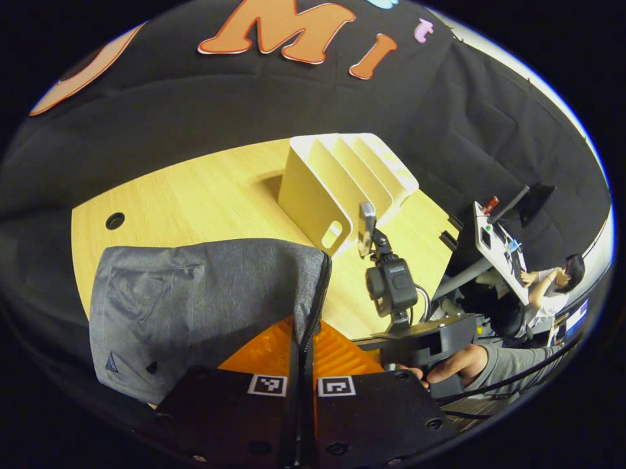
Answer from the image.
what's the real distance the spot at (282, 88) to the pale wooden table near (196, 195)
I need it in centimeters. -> 45.3
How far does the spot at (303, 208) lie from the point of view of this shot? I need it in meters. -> 0.468
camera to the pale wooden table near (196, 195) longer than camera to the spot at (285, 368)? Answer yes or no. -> Yes
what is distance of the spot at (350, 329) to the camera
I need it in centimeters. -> 39.2
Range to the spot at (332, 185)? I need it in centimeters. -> 47.1
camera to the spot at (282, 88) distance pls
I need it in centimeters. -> 49.3
